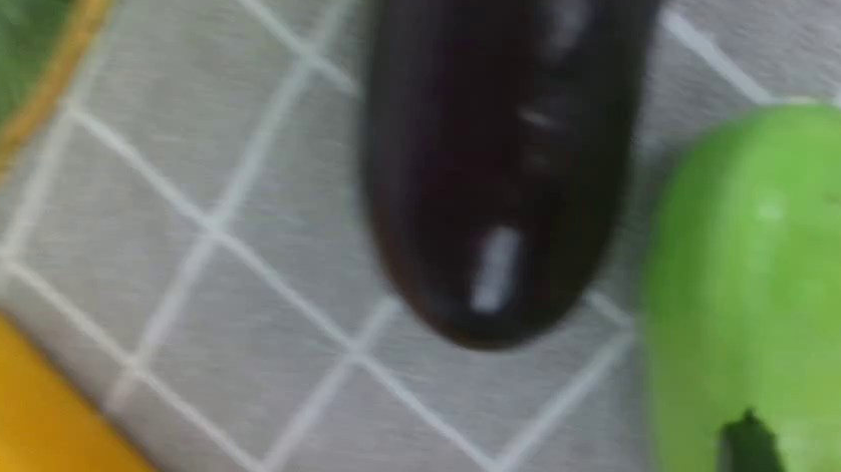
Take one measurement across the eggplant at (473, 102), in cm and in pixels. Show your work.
Real span ≈ 4.0 cm
Edges: (365, 82), (633, 132)
Span in the image = √((633 − 365)² + (132 − 82)²) = 273 px
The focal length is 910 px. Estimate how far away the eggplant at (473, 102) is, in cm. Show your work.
Distance = focal length × real span ÷ span in the image = 910 × 4.0 ÷ 273 = 13.3 cm
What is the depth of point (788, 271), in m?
0.125
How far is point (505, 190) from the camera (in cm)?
13.0
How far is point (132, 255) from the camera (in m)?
0.206
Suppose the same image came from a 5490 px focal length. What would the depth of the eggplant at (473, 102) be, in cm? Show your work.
Distance = focal length × real span ÷ span in the image = 5490 × 4.0 ÷ 273 = 80.4 cm
